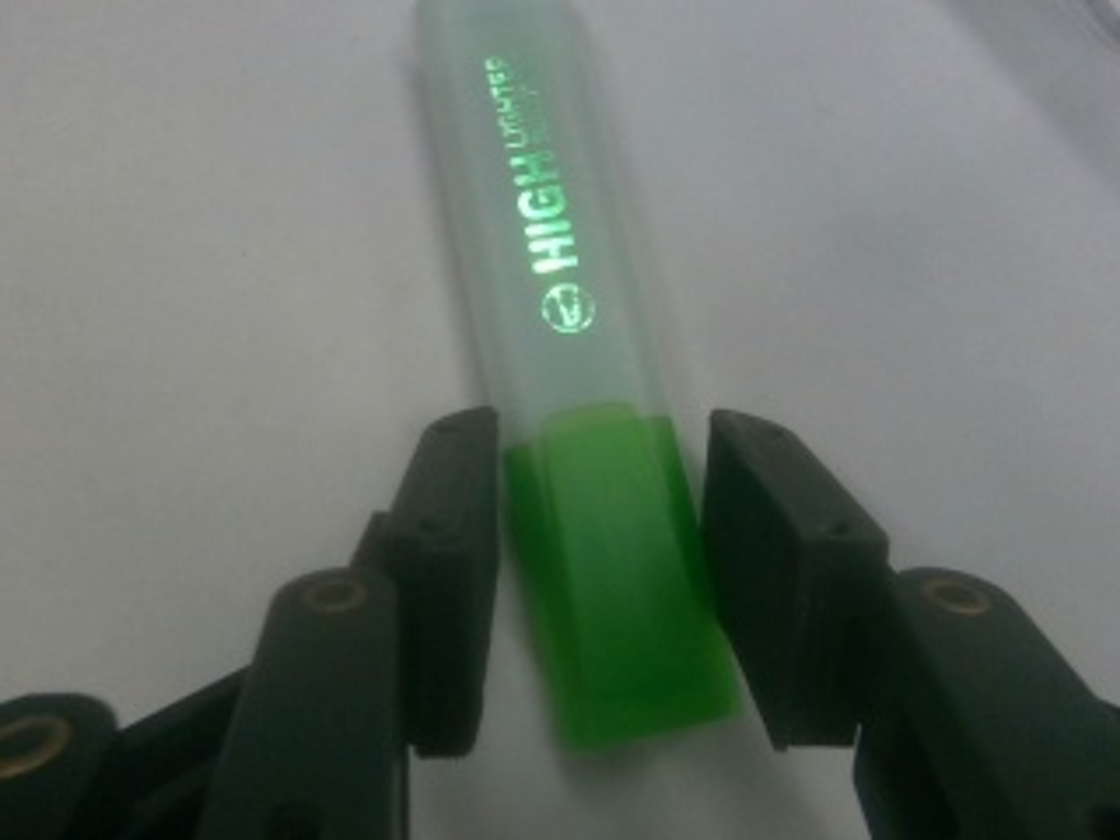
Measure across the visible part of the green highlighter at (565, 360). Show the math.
True span ≈ 2.5 cm
Endpoints: (485, 380), (645, 342)
Apparent span = √((645 - 485)² + (380 - 342)²) = 164 px
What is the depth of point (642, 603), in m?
0.083
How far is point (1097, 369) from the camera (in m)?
0.120
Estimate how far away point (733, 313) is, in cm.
12.2
